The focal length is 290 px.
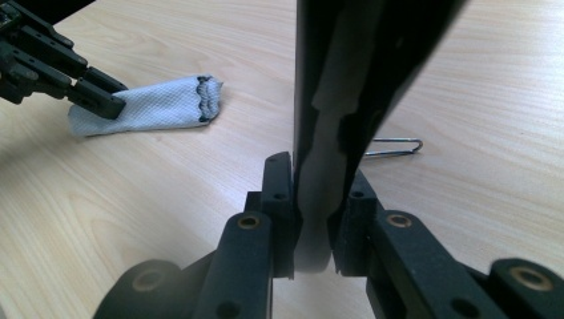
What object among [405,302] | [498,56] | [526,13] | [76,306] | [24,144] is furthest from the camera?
[24,144]

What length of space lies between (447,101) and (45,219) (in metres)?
0.33

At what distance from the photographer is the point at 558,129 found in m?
0.18

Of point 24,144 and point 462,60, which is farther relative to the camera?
point 24,144

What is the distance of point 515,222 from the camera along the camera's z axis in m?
0.16

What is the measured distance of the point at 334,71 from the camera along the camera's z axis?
0.05 meters

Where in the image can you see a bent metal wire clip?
[394,145]

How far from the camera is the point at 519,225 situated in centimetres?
15.5

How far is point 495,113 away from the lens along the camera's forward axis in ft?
0.66

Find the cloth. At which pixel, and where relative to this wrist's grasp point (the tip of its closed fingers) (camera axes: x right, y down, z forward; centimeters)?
(145, 105), offset (-13.2, -5.5, 14.8)

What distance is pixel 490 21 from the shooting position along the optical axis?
262 mm

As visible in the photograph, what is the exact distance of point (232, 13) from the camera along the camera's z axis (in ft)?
1.23

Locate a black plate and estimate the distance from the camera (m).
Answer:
(346, 80), 0.047 m

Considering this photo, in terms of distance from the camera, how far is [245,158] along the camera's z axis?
0.729ft

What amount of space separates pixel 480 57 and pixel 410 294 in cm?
25.8

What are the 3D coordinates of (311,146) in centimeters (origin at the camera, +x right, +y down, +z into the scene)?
(0.6, -0.3, 6.0)

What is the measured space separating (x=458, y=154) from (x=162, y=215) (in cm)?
20.6

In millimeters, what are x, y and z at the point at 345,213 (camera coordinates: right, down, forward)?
(17, 15, 78)

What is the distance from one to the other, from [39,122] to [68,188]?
0.419 ft

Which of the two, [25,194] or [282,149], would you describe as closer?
[282,149]
